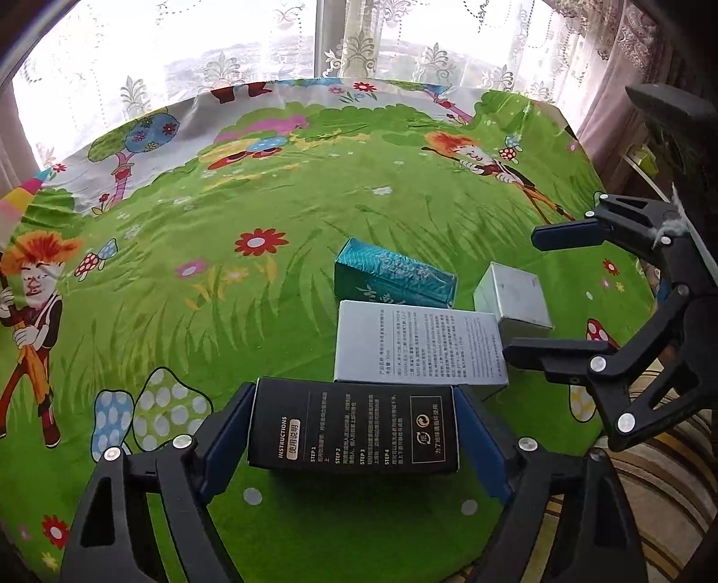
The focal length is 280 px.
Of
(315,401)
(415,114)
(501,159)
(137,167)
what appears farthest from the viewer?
(415,114)

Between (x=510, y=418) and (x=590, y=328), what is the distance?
132mm

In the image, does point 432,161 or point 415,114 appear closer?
point 432,161

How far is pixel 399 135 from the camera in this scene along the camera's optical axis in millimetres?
342

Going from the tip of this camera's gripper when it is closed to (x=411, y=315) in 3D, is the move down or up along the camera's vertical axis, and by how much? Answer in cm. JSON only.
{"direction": "up", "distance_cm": 3.2}

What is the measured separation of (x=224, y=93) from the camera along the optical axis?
0.321 m

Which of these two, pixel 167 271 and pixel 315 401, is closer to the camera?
pixel 315 401

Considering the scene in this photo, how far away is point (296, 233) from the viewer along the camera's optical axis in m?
0.206

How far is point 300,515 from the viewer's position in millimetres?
105

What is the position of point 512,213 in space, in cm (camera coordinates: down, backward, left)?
(-10.6, -25.4, -17.3)

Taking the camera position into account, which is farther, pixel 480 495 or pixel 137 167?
pixel 137 167

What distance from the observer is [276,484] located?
0.112 m

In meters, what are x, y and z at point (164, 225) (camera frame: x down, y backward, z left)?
(-0.080, -0.208, 0.179)

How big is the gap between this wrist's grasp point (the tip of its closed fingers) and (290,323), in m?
0.057

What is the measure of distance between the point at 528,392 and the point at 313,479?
0.457ft

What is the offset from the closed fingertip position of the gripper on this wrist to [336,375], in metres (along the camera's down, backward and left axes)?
(-0.007, 0.018, 0.007)

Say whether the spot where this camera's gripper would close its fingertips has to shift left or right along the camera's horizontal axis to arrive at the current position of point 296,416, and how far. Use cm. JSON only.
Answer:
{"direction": "left", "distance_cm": 2.2}

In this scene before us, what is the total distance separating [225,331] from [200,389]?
0.130 feet

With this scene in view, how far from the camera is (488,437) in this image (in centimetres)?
7.5

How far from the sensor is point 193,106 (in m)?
0.307

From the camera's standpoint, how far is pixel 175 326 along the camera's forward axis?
0.504ft

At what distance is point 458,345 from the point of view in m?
0.123

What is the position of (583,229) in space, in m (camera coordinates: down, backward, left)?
(-0.051, -0.124, -0.144)

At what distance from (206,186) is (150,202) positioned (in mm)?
74

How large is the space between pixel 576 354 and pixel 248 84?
0.552m

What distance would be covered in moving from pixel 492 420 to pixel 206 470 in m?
0.093

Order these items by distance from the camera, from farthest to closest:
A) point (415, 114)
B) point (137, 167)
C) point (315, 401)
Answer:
point (415, 114) > point (137, 167) > point (315, 401)
